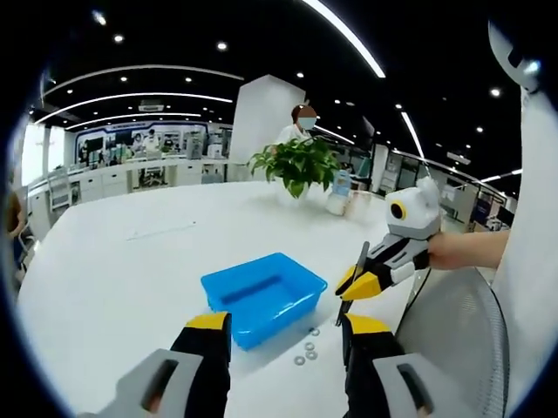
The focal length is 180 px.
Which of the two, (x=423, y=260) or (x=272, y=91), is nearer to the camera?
(x=423, y=260)

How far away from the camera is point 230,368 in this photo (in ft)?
0.550

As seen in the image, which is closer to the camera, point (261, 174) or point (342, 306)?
point (342, 306)

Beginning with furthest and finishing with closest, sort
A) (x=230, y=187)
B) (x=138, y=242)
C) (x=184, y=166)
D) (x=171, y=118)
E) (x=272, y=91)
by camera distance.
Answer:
(x=171, y=118), (x=272, y=91), (x=184, y=166), (x=230, y=187), (x=138, y=242)

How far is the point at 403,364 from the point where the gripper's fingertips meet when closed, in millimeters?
81

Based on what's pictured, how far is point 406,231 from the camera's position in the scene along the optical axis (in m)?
0.217

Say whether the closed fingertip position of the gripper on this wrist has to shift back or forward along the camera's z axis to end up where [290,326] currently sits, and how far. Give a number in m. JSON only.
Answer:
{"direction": "forward", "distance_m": 0.138}

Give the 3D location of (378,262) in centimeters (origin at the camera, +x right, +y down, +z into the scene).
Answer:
(12.6, 5.2, 23.3)

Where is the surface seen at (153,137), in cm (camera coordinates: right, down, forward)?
(-388.2, -252.8, 369.3)

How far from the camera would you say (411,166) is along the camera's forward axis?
181.18 inches

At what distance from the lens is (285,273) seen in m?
0.346

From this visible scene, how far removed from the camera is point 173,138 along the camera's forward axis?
4326mm

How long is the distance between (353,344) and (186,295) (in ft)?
0.957

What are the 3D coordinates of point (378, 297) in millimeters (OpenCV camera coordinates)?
(190, 152, 336)

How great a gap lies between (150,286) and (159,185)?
4.472 metres

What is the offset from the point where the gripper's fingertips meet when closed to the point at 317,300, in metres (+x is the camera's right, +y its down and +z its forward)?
(0.045, 0.067, 0.174)

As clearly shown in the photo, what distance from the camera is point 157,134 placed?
12.962 feet

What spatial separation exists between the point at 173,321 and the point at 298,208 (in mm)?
703

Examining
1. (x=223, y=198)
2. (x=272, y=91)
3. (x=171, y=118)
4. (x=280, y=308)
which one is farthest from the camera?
(x=171, y=118)

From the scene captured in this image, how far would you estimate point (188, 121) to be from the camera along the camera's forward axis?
437.7 centimetres

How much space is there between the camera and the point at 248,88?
2.750 meters

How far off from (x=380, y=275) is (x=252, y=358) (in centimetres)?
19.2

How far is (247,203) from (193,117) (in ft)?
18.435

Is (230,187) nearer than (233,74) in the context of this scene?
Yes

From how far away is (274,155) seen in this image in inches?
29.02

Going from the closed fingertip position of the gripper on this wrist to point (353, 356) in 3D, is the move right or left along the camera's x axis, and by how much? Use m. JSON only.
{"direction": "right", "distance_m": 0.026}

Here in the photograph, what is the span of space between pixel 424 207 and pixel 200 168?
2.784 m
